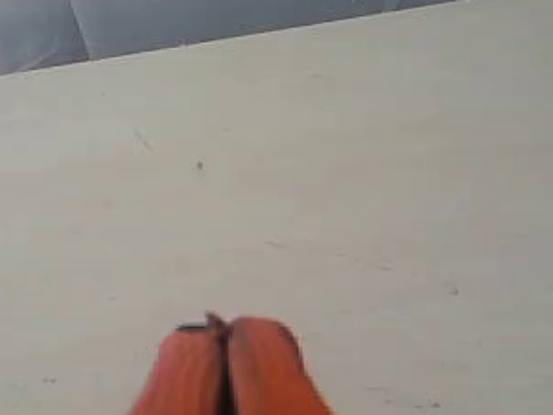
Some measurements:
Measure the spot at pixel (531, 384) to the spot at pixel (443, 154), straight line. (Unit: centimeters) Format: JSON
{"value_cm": 17.1}
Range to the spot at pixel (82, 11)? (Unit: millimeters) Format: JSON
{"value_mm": 738}
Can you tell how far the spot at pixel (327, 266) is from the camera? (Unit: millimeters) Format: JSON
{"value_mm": 438}
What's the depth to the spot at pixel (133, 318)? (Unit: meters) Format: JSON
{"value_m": 0.431}
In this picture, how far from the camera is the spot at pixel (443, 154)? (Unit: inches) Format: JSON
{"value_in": 19.7}
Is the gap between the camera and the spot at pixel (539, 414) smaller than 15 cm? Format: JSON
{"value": false}
